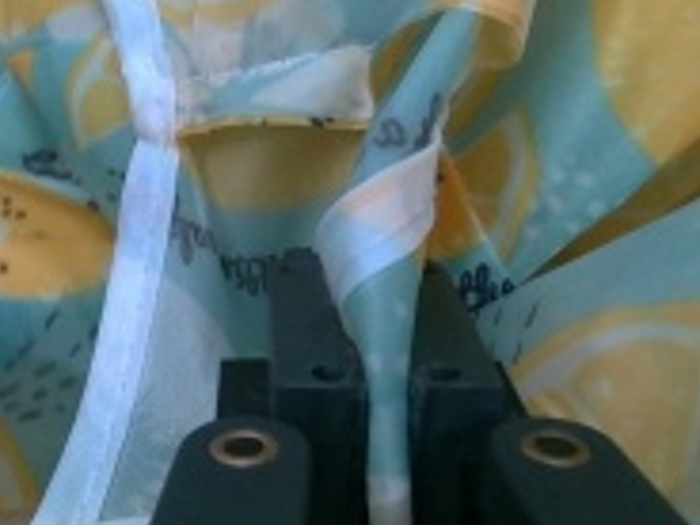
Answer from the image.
Can you estimate how far the fruit-print cloth located at 679,100 is from pixel 424,454? Tell me briefly. A string stretched from pixel 424,454 to the fruit-print cloth located at 679,100 would measure 7.1 centimeters.
Can you estimate how far pixel 203,184 is from pixel 473,420? Tell me briefly. A string stretched from pixel 473,420 to pixel 203,184 would measure 4.7 centimeters.
Can you estimate how far pixel 477,199 is from pixel 393,214? Tell me briefly. A string stretched from pixel 393,214 to pixel 477,199 would measure 2.2 centimeters.
Can you estimate how far pixel 416,207 is from pixel 431,195? Tell me briefly. A string stretched from pixel 431,195 to pixel 416,207 would measure 0.3 centimeters.
